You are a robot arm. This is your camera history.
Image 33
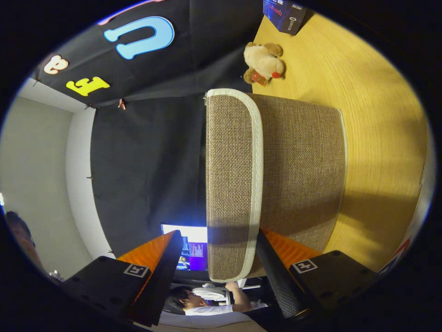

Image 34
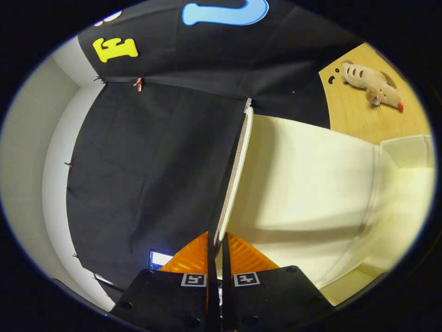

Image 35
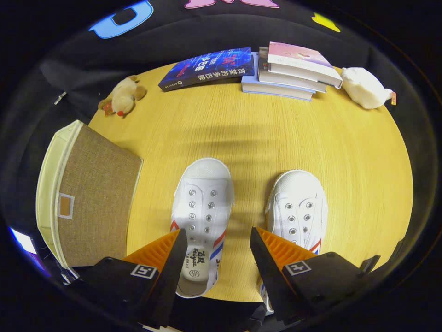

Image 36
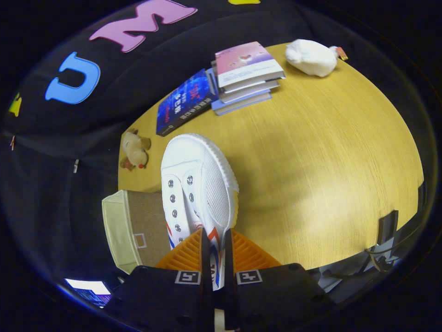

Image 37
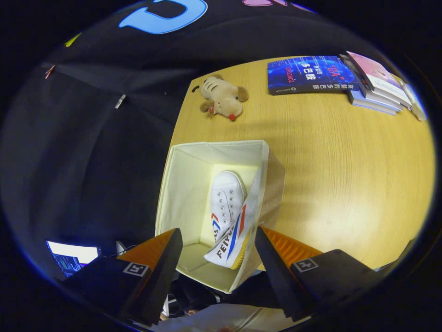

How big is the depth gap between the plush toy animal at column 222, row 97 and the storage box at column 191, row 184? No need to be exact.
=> approx. 0.07m
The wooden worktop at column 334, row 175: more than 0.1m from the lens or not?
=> yes
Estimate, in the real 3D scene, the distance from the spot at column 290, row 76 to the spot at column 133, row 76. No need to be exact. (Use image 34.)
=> approx. 1.05m
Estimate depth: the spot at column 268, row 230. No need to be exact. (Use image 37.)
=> approx. 0.13m
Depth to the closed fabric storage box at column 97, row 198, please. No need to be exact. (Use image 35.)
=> approx. 0.18m
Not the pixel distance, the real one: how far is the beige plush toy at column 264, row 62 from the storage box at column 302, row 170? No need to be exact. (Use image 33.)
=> approx. 0.33m
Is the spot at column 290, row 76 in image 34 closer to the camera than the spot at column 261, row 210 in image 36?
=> no
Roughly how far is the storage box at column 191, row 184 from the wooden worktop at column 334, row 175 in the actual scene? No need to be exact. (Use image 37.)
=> approx. 0.33m
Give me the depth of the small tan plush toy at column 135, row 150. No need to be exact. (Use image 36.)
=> approx. 0.53m
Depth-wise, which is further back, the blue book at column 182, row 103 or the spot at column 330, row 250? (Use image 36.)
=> the blue book at column 182, row 103
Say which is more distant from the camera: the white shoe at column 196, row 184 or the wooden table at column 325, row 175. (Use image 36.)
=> the wooden table
